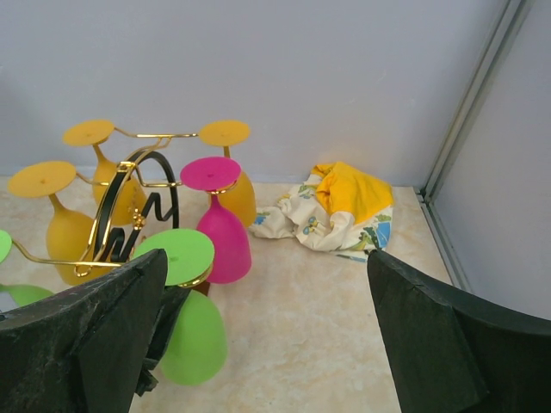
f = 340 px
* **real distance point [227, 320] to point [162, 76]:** 19.3 in
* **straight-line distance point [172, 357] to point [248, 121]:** 20.8 in
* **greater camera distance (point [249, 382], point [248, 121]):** point [248, 121]
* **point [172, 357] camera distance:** 13.6 in
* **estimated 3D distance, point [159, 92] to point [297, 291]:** 19.3 in
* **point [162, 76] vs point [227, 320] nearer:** point [227, 320]
